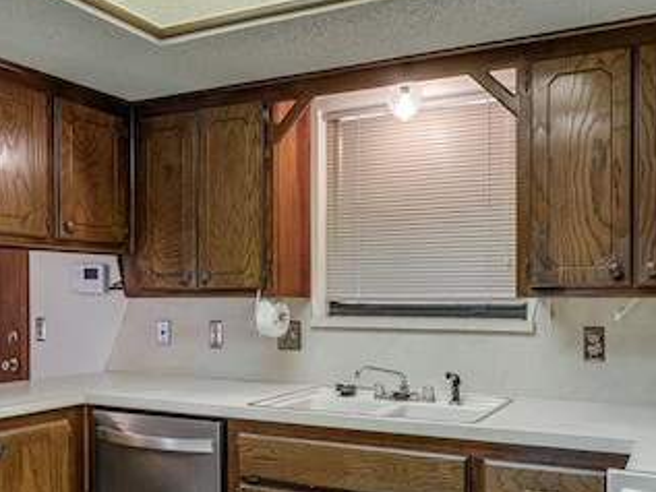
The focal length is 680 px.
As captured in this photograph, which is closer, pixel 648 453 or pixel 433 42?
pixel 648 453

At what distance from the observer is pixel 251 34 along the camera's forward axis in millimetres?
2390

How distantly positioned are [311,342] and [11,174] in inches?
53.9

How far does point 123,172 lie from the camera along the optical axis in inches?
126

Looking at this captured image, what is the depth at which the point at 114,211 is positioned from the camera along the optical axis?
3.14 m

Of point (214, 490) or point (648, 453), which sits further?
point (214, 490)

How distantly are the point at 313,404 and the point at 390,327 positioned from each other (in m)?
0.47

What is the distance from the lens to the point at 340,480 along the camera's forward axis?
2193 mm

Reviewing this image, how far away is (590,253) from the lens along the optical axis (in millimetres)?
2217

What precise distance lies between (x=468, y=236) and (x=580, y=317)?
0.56 m

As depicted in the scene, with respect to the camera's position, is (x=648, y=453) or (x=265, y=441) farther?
(x=265, y=441)

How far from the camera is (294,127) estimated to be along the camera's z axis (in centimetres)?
305

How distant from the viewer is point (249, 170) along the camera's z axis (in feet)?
9.50

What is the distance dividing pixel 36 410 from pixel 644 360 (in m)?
2.23

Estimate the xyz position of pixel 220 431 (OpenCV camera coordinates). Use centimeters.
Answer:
(-39, 67, 244)

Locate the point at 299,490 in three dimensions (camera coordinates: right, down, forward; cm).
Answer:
(-10, 84, 226)

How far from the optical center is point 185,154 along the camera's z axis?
3.08 m

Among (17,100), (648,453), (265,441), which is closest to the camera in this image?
(648,453)

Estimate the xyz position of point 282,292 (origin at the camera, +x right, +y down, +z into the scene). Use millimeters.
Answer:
(-189, 204, 2900)

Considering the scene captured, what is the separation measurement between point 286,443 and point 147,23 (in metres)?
1.50

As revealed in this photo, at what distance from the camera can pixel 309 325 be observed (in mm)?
3019

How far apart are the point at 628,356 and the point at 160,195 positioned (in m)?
2.07

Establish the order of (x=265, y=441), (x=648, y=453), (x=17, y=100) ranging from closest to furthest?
(x=648, y=453), (x=265, y=441), (x=17, y=100)
